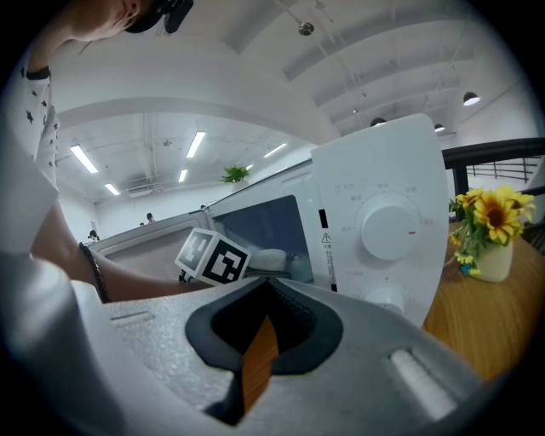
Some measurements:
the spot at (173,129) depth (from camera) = 241.4 cm
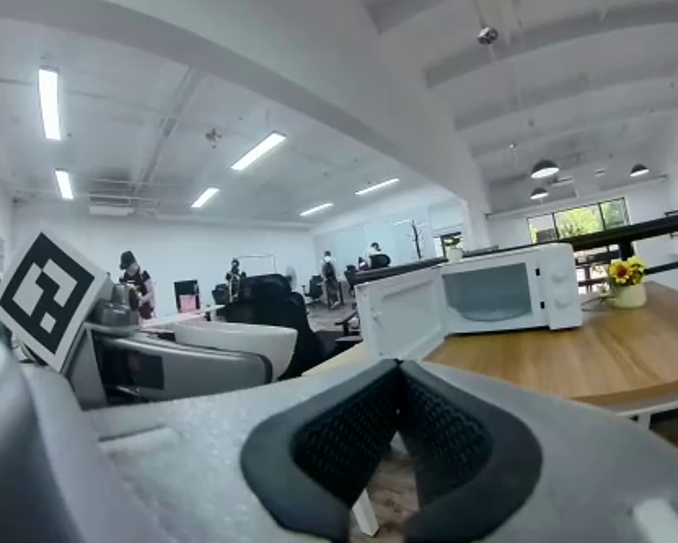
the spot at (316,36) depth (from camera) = 139.9 cm
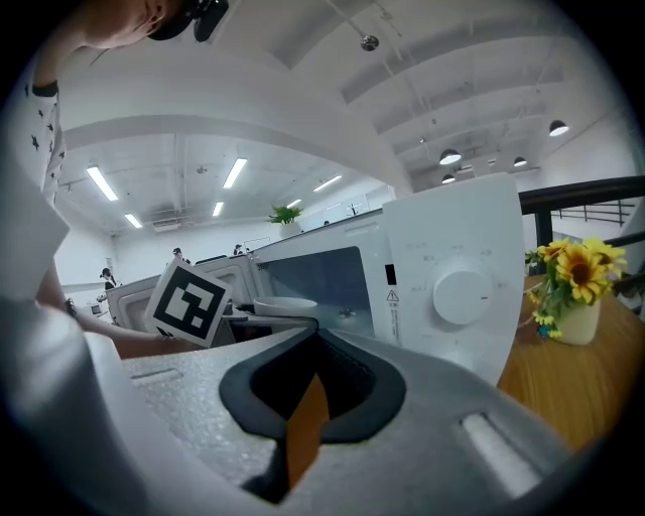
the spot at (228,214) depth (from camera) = 507.2 cm
